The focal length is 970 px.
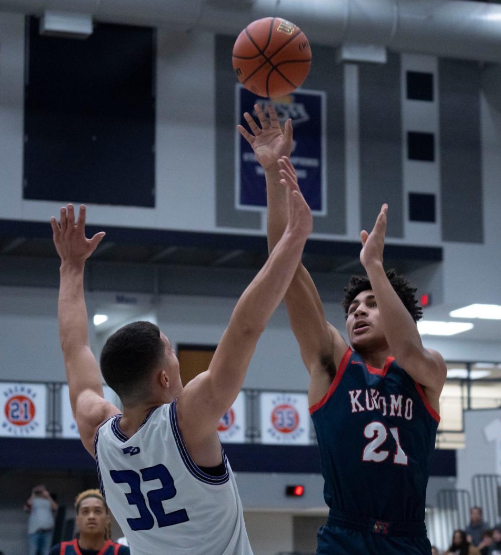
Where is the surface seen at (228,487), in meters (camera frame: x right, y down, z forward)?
(-0.08, 0.71, 3.24)

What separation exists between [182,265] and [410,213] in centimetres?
532

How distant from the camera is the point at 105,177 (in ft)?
64.6

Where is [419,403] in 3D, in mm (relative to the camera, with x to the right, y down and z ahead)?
(728, 546, 4167)

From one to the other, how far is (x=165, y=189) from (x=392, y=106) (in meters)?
5.64

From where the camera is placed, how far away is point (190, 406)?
3.16 m

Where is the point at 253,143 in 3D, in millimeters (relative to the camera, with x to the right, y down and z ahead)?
(15, -576, 4149)

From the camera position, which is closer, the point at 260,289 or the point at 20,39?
the point at 260,289

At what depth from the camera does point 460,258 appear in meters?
21.9

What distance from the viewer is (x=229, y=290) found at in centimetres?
2236

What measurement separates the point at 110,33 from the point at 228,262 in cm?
575

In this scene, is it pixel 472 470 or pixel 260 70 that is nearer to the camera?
pixel 260 70

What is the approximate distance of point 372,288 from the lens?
4.11 meters

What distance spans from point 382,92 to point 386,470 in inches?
738

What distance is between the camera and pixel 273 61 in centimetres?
585

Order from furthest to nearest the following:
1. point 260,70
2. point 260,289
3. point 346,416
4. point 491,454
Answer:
point 491,454
point 260,70
point 346,416
point 260,289

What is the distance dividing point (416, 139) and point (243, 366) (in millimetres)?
19577

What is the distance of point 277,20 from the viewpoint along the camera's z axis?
21.2ft

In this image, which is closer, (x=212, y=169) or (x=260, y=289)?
(x=260, y=289)

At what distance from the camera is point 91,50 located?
19972 mm

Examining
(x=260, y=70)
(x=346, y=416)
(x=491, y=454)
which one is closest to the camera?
(x=346, y=416)

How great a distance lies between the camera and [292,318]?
13.9 feet

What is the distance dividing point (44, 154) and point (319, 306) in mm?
16013
